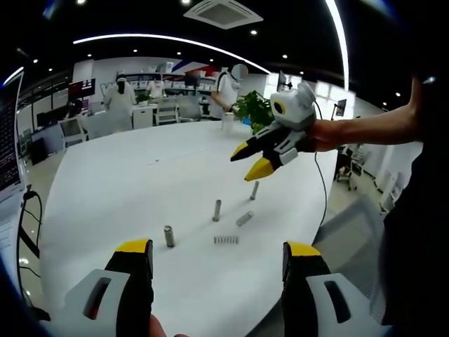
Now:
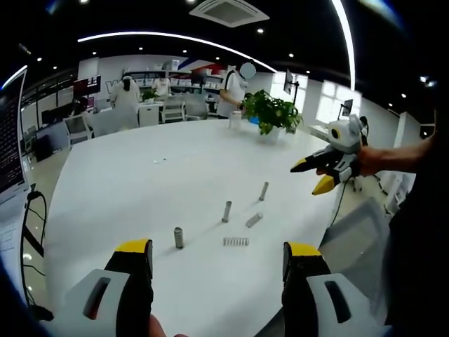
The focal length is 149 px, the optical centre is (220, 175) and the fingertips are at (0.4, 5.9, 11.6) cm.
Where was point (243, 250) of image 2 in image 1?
[234, 249]
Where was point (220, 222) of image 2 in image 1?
[211, 220]
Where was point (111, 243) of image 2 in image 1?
[107, 242]
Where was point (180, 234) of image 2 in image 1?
[170, 232]
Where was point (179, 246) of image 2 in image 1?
[170, 244]
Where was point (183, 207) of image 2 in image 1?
[174, 206]
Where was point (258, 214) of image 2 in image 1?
[249, 213]
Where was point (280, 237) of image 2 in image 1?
[272, 236]
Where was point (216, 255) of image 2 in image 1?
[208, 254]
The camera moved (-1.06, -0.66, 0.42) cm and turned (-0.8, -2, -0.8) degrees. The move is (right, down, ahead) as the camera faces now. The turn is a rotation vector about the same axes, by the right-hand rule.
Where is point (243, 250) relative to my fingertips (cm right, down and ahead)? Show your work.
Match in image 1: (234, 249)
Lens distortion: small
With the camera's turn undone = (234, 249) rotated by (0.8, 2, 0.8) degrees = (238, 247)
Disparity in x = 238 - 243 = -5 px, too small to triangulate
Depth by eye ≈ 26.8 cm
Right of the camera ≈ 4.5 cm
Down from the camera ≈ 15.1 cm
From the fingertips = (right, down, depth) - fingertips = (4.5, 15.1, 26.8) - (0.4, 5.9, 11.6) = (4.1, 9.2, 15.2) cm
Between the fingers? no
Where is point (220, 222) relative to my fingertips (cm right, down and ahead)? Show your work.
Match in image 1: (211, 220)
Lens distortion: small
With the camera's turn undone = (211, 220) rotated by (0.8, 2, 0.8) degrees = (216, 218)
Disparity in x = 216 - 220 = -4 px, too small to triangulate
Depth by eye ≈ 33.0 cm
Right of the camera ≈ -0.1 cm
Down from the camera ≈ 10.8 cm
From the fingertips = (right, down, depth) - fingertips = (-0.1, 10.8, 33.0) - (0.4, 5.9, 11.6) = (-0.5, 4.9, 21.4) cm
Between the fingers? no
